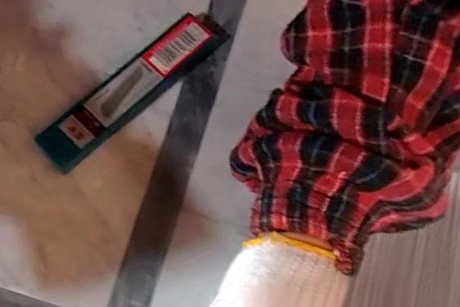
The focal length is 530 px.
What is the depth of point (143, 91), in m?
0.28
